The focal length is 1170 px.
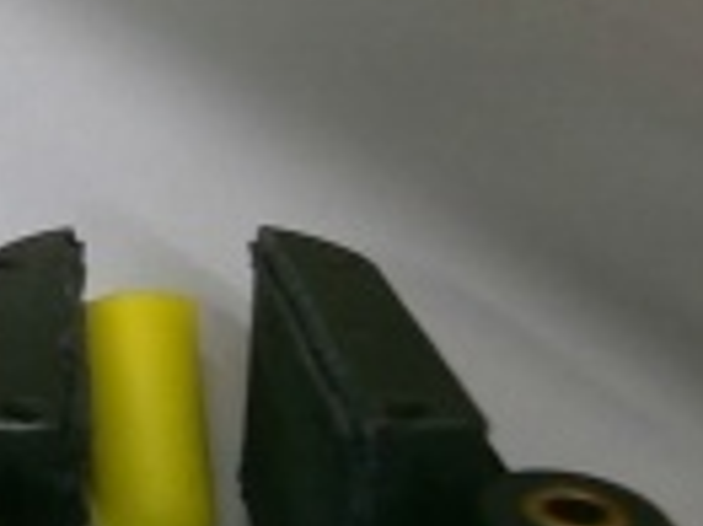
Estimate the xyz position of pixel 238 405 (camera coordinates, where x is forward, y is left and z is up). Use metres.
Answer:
(0.103, 0.010, -0.013)

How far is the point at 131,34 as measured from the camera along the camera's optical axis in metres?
0.131

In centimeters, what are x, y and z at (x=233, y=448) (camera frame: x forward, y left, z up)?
(9.8, 1.0, -1.5)

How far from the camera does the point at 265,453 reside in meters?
0.089

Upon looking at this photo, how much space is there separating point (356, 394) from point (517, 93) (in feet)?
0.219

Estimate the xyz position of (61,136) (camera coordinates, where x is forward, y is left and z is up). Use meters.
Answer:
(0.123, 0.031, 0.014)

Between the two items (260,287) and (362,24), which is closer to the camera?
(260,287)

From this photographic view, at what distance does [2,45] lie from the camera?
0.418 feet

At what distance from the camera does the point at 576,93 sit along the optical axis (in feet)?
0.443

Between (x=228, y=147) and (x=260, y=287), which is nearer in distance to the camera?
(x=260, y=287)

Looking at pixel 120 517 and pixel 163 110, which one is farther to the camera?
pixel 163 110

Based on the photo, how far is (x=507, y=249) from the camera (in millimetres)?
124

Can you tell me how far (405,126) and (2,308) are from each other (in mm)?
61

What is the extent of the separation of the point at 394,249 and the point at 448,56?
26mm

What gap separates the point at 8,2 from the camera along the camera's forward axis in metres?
0.131

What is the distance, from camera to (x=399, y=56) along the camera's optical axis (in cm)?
13.4

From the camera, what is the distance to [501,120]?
0.433 ft

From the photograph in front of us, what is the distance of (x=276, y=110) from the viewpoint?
0.128 meters
